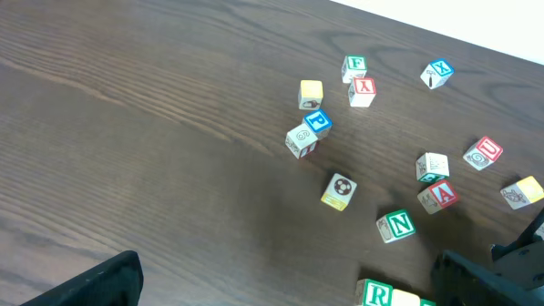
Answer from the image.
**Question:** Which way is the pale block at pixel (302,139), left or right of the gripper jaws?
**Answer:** right

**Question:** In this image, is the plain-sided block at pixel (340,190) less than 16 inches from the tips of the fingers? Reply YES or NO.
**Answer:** YES

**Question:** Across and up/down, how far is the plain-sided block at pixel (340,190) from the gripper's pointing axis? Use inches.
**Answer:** right by 2.6 inches, down by 4.4 inches

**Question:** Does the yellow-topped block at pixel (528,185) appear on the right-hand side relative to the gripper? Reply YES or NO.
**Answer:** YES

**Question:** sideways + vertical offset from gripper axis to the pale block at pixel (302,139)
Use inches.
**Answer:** right by 0.9 inches, down by 2.7 inches

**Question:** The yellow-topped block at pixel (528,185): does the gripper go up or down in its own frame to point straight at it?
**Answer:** down

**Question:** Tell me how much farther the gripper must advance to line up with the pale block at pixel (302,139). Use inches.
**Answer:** 11.2 inches

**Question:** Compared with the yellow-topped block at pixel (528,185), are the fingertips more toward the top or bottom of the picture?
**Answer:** bottom

